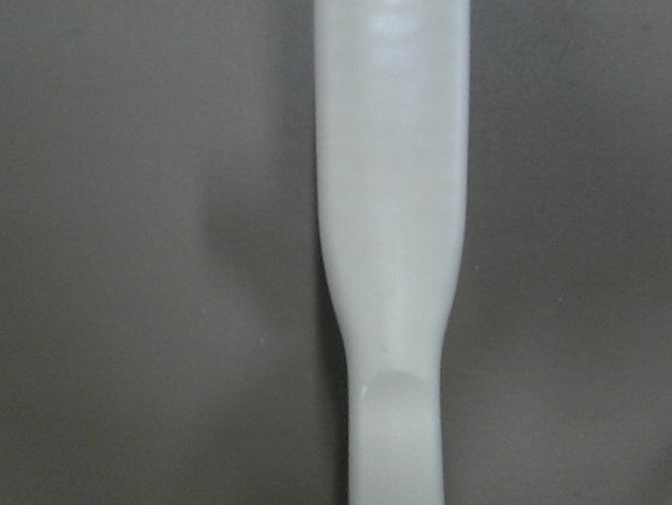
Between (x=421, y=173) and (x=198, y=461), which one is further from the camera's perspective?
(x=198, y=461)

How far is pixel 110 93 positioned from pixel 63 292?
90 mm

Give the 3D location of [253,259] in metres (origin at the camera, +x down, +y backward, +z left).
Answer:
(0.003, -0.248, 0.036)

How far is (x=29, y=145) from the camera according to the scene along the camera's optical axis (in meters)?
0.249

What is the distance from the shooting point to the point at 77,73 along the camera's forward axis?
0.799 ft

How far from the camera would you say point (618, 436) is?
0.246 metres

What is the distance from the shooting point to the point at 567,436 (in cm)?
24.7

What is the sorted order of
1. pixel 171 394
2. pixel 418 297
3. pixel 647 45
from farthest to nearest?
pixel 171 394
pixel 647 45
pixel 418 297

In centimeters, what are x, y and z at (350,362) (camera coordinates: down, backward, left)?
(3.5, -18.0, -0.5)

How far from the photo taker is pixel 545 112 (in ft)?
0.759

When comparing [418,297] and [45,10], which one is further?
[45,10]

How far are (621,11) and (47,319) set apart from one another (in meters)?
0.275

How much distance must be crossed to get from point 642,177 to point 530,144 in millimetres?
48

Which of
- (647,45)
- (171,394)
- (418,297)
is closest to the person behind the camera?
(418,297)

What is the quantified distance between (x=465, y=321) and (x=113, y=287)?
155mm

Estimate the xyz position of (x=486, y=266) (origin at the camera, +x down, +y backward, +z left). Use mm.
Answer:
(6, -241, -64)

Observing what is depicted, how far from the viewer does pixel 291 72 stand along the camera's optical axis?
23.7 cm

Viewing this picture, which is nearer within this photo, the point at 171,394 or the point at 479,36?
the point at 479,36

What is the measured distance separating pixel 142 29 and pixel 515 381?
21.7cm

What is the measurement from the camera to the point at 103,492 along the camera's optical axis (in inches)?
10.50

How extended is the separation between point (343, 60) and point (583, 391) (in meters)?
0.172

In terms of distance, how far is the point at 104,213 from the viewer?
0.821ft

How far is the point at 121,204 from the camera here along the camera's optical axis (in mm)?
249
